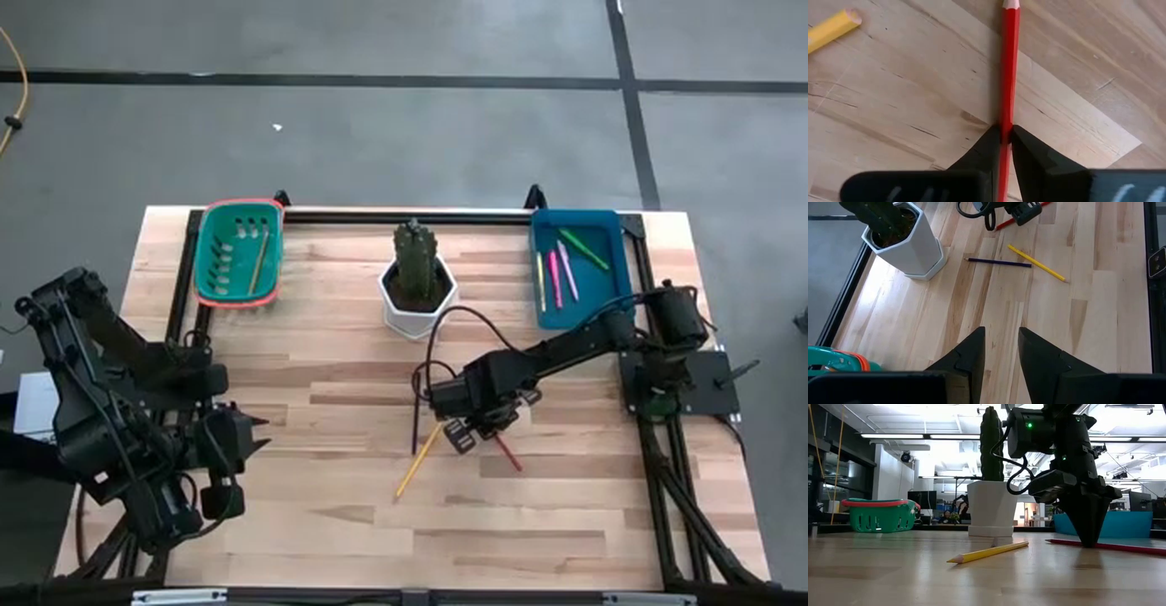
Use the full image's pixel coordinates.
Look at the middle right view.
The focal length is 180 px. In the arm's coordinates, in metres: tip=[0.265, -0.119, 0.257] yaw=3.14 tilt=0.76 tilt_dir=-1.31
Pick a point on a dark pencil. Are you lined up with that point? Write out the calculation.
Dark pencil: at (998, 261)
Spot straight below the gripper: (1027, 364)
Error right in the picture ≈ -0.051 m
Error up in the picture ≈ 0.240 m
Picture right, in the arm's axes = (cos(yaw), sin(yaw)) = (cos(3.14), sin(3.14)) = (-1.000, 0.002)
Picture up, in the arm's axes = (-sin(yaw), cos(yaw)) = (-0.002, -1.000)
Move = error right * picture right + error up * picture up = -0.051 * (-1.000, 0.002) + 0.240 * (-0.002, -1.000) = (0.051, -0.240) m
Target = tip + move = (0.265, -0.119) + (0.051, -0.240) = (0.316, -0.359) m
Distance to move = sqrt(0.051^2 + (-0.240)^2) = 0.245 m
Lined up (within 0.02 m)? 0.245 >= 0.02, so no
